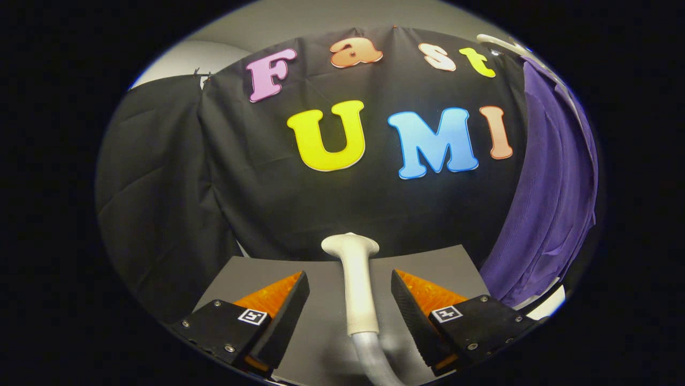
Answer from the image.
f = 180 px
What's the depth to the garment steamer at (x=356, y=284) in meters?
Roughly 0.221 m.
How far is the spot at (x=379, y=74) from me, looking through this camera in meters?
Roughly 0.535 m.
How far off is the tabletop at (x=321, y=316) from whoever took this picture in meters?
Roughly 0.207 m.
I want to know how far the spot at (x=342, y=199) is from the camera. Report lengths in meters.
Roughly 0.737 m.
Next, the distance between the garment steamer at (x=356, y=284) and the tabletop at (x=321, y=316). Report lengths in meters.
Roughly 0.084 m.
